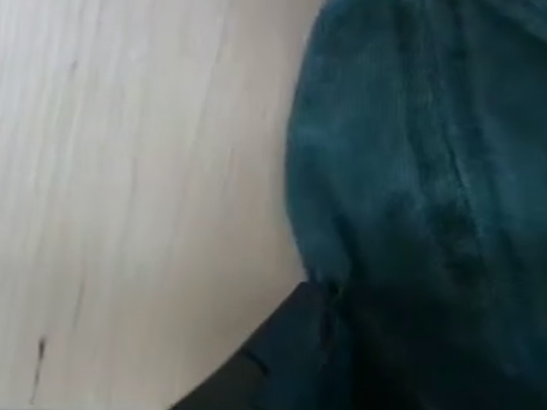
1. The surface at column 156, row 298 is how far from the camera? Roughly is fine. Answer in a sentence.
The distance between the lens and the surface at column 156, row 298 is 10 centimeters.
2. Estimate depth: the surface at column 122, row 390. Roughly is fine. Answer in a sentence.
The surface at column 122, row 390 is at a depth of 10 centimeters.
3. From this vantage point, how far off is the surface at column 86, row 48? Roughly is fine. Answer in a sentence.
The estimated depth of the surface at column 86, row 48 from the camera is 10 centimeters.
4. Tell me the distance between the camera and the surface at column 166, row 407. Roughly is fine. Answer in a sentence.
The depth of the surface at column 166, row 407 is 10 centimeters.
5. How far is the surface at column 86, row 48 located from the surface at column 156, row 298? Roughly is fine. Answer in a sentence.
The distance separating the surface at column 86, row 48 and the surface at column 156, row 298 is roughly 5 centimeters.
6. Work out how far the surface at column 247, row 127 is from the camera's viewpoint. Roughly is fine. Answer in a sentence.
From the viewpoint of this photo, the surface at column 247, row 127 is 10 centimeters away.
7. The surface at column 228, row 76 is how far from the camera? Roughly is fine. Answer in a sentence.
From where the picture was taken, the surface at column 228, row 76 is about 10 centimeters away.
